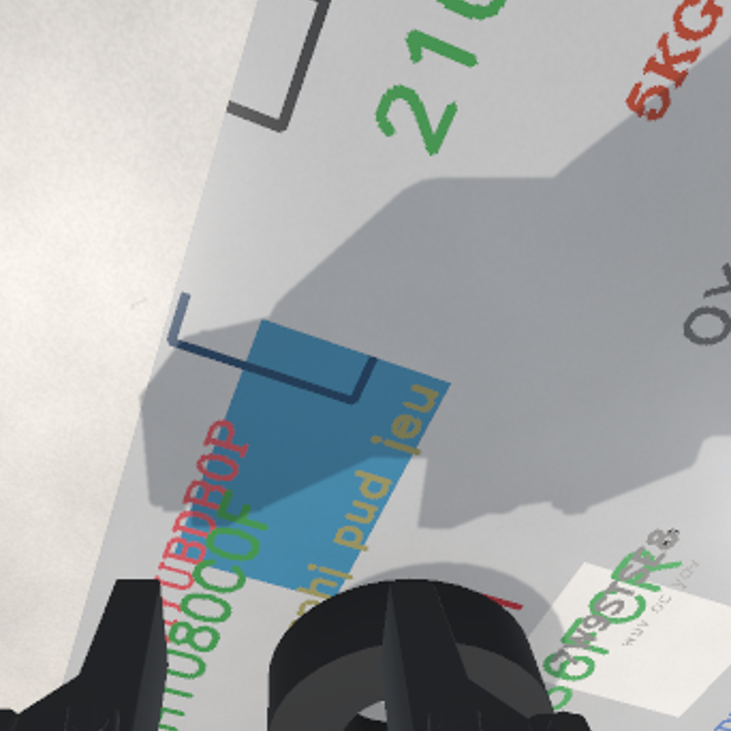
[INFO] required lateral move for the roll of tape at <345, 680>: right
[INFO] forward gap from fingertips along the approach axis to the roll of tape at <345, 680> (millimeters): 13
